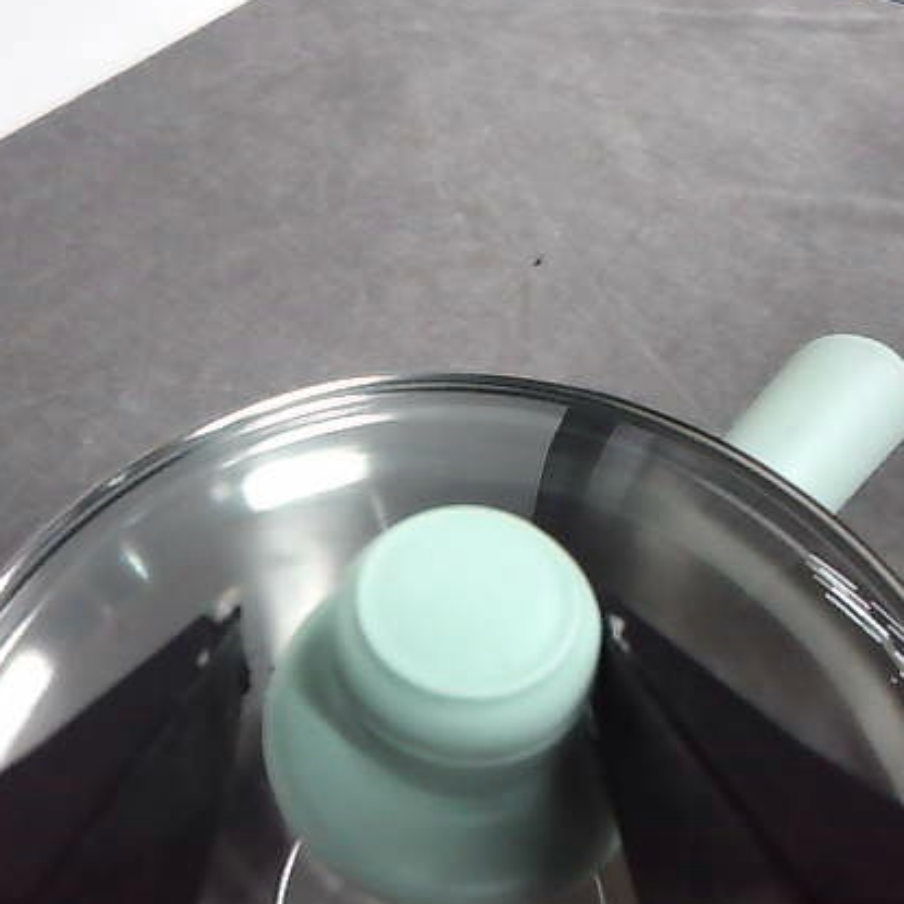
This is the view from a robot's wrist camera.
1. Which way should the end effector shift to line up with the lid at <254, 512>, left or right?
left
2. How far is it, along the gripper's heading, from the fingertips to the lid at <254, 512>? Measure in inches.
2.7 in
